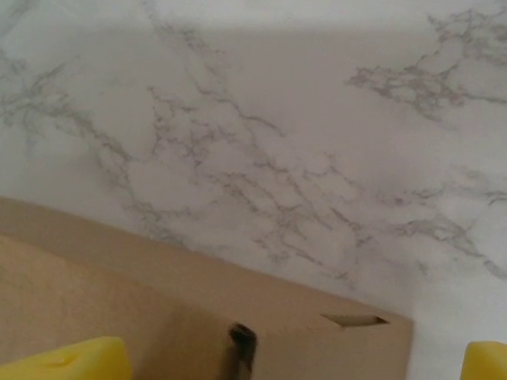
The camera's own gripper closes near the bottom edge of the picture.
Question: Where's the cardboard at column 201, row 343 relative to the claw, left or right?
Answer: Looks like left.

